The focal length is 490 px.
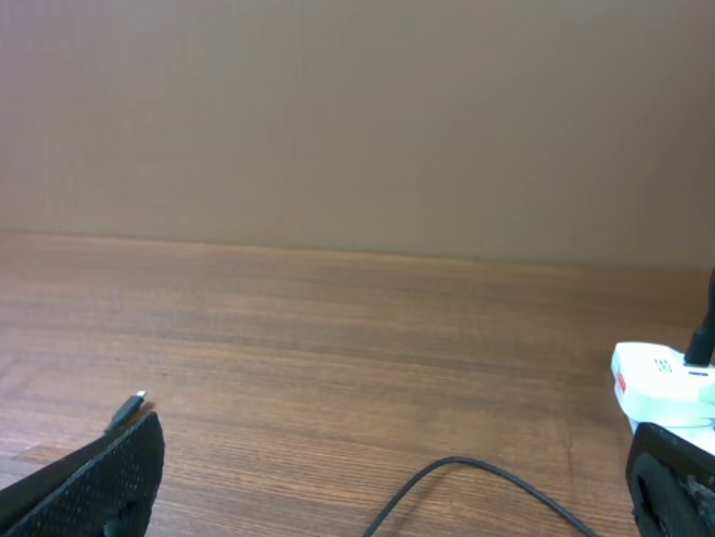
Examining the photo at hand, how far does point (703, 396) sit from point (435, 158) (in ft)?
1.24

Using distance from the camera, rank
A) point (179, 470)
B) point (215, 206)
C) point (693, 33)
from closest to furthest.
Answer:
point (179, 470) → point (693, 33) → point (215, 206)

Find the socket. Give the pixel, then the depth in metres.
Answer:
(675, 379), 0.298 metres

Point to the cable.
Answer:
[461,460]

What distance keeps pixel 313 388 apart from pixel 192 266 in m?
0.31

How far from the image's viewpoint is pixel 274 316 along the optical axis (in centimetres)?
51.0

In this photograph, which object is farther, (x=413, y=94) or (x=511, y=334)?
(x=413, y=94)

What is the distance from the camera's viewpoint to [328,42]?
54.8 cm

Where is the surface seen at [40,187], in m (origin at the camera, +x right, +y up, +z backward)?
(-0.454, 0.117, -0.729)

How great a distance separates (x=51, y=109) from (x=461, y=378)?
2.090 ft

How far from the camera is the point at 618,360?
0.38 metres

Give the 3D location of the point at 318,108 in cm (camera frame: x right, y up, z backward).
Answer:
(-4.6, 19.2, -58.4)

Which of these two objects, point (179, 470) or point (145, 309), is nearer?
point (179, 470)

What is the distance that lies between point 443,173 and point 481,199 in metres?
0.06

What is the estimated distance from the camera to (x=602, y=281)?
1.797 ft

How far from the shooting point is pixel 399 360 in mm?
431

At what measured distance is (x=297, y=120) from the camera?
0.60 m

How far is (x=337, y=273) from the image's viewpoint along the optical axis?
59.7 centimetres

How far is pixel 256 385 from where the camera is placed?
0.41 metres
